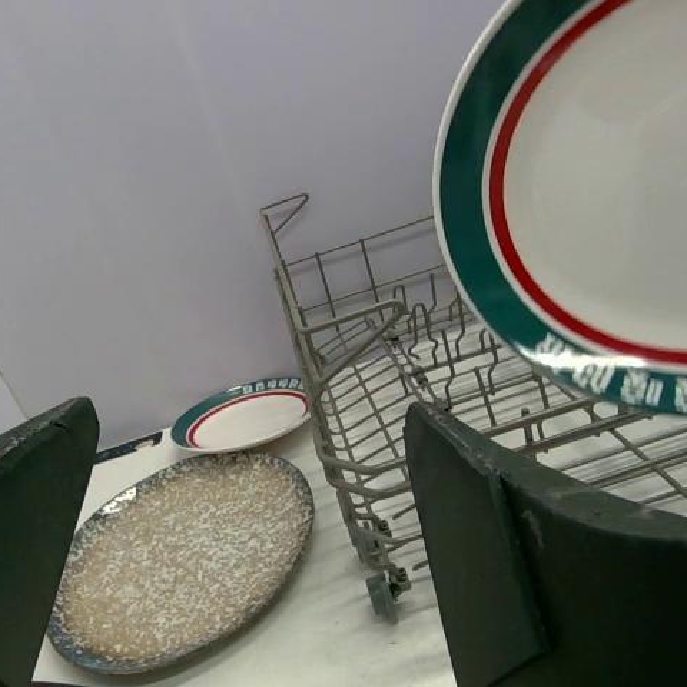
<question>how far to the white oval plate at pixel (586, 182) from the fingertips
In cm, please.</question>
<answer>19.8 cm</answer>
